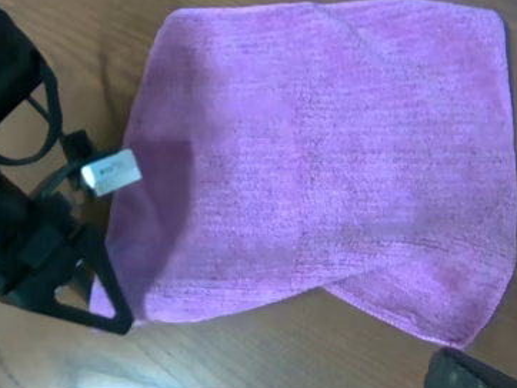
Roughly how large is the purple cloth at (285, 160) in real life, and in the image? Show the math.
Real size ≈ 29.3 cm
Endpoints: (133, 149), (516, 179)
Apparent size = √((516 − 133)² + (179 − 149)²) = 384 px
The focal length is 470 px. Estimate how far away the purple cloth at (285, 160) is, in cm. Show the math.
Distance = focal length × real size ÷ apparent size = 470 × 29.3 ÷ 384 = 35.9 cm
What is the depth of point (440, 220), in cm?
32.3
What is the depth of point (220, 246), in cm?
35.9
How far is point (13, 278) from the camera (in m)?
0.268
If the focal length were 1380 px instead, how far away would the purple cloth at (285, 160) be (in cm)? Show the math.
Distance = focal length × real size ÷ apparent size = 1380 × 29.3 ÷ 384 = 105.3 cm
